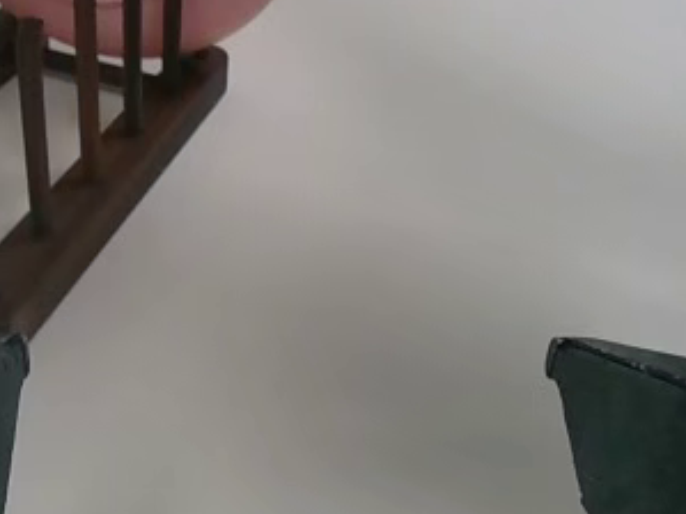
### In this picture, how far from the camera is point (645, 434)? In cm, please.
8.8 cm

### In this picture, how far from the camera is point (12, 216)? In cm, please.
31.7 cm

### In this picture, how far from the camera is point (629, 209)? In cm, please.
37.8 cm

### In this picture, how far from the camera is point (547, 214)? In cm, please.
36.6 cm

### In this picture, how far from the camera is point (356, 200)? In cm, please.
35.5 cm

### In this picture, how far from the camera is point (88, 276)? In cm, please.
30.0 cm

